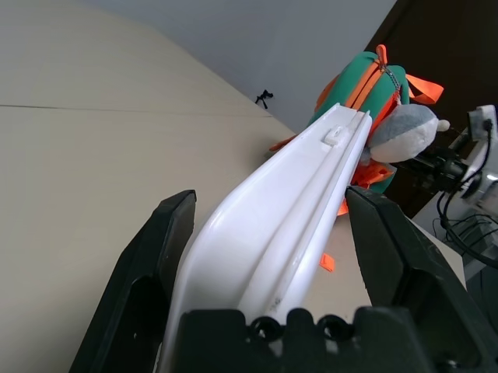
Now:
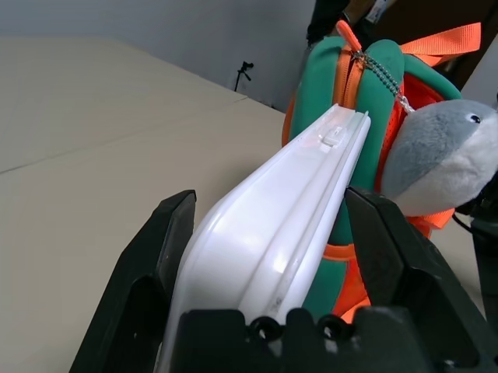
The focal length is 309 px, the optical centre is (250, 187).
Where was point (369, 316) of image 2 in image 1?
on the gripper
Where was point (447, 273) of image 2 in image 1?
on the gripper
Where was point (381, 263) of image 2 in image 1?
on the gripper
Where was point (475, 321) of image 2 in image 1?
on the gripper
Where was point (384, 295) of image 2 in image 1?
on the gripper
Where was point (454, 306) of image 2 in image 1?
on the gripper
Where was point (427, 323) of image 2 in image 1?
on the gripper
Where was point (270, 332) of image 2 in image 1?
on the gripper
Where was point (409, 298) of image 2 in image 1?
on the gripper
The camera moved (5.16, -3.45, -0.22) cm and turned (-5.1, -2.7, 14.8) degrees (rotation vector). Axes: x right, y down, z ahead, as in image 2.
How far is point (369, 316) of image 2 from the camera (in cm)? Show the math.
Same point in image 1: it moves with the camera, so can't triangulate
Depth: about 6.2 cm
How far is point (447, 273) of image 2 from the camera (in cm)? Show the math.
Same point in image 1: it moves with the camera, so can't triangulate
Depth: about 7.5 cm
